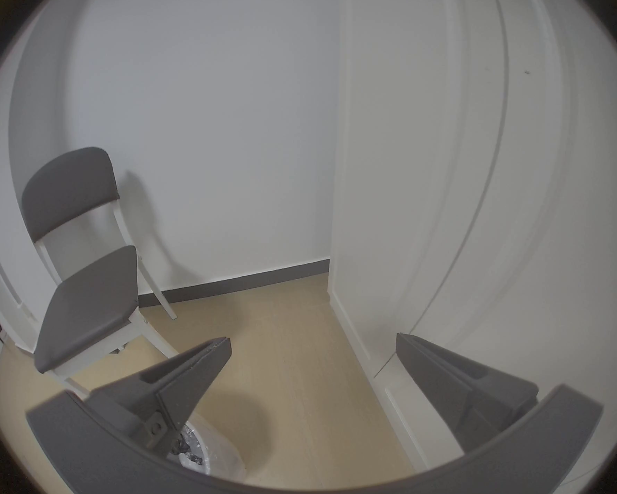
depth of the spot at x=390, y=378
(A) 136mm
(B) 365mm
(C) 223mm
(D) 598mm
B
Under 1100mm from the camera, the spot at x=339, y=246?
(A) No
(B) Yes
B
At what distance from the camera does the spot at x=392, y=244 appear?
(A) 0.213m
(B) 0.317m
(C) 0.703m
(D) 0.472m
B
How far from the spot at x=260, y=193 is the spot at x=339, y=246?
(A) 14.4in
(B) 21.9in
A
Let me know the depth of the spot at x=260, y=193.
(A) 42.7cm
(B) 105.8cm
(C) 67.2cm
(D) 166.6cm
C
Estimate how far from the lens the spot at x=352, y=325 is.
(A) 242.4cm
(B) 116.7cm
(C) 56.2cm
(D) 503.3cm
C
